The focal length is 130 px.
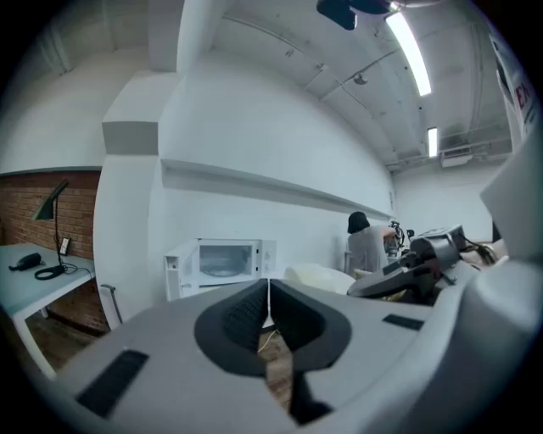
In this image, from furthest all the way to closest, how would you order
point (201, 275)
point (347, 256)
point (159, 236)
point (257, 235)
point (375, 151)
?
point (375, 151)
point (347, 256)
point (257, 235)
point (159, 236)
point (201, 275)

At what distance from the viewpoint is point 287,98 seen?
1168 millimetres

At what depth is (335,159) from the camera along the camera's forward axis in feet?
4.870

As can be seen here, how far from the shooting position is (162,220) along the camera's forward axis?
72.8 cm

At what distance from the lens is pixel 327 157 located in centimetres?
139.5

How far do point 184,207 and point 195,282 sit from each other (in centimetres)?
56.0

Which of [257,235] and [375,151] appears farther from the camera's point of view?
[375,151]

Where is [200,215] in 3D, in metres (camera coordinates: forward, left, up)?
(0.864, 0.520, 0.012)

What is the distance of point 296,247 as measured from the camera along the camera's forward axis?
4.171 ft

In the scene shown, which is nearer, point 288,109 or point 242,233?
point 242,233

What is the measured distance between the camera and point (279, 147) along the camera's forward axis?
1052 mm

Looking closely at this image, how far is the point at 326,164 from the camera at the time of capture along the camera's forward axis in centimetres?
136.6

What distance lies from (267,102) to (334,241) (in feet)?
5.923

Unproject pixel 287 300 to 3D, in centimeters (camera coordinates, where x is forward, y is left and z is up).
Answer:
(8.1, -1.1, -5.9)

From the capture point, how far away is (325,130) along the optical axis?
57.20 inches

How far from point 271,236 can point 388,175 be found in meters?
4.407

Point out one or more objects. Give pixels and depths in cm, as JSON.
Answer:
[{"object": "microwave", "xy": [216, 264], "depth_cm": 80.8}]

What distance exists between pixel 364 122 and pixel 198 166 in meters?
2.938
